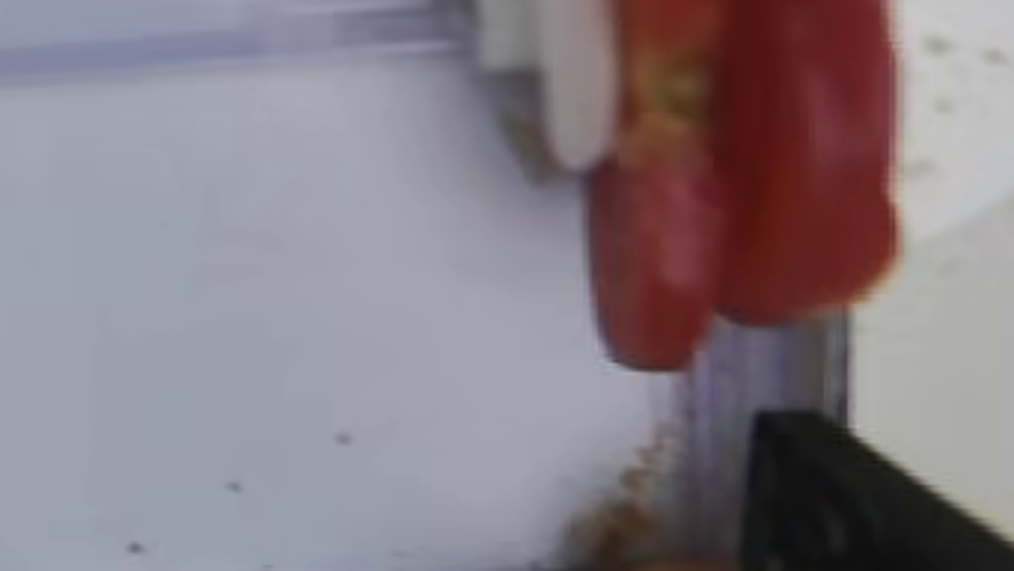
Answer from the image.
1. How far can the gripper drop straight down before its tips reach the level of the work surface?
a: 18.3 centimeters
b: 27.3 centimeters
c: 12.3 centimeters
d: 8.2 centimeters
c
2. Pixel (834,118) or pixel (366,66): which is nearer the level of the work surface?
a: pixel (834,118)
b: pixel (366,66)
b
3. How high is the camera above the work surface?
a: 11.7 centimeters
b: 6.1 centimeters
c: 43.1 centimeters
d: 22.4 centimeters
d
